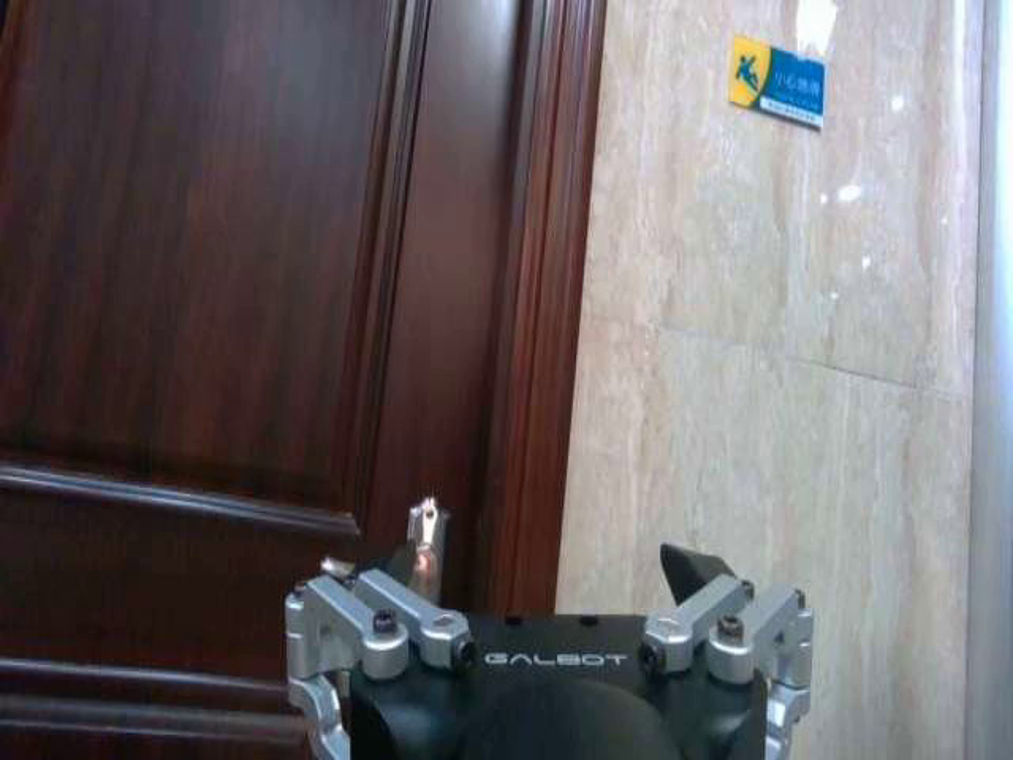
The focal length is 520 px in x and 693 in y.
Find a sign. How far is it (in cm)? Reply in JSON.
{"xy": [779, 83], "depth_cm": 57.6}
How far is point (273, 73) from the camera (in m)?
0.57
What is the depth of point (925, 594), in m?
0.56
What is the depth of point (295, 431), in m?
0.54
